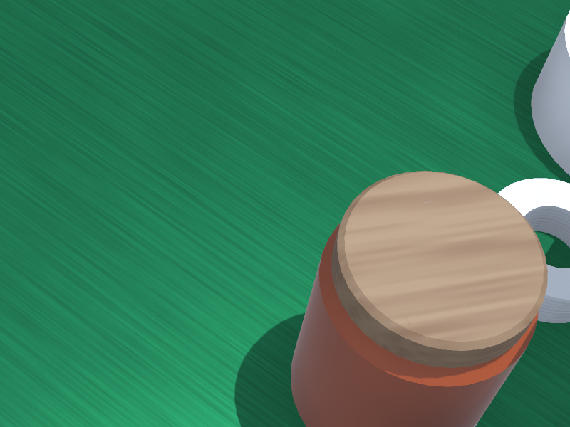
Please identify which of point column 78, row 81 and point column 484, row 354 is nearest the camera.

Point column 484, row 354

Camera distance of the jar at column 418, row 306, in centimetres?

~31.6 centimetres

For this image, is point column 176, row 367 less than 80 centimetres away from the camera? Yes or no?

Yes

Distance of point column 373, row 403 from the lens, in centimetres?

~34.2 centimetres

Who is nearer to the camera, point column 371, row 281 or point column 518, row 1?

Point column 371, row 281

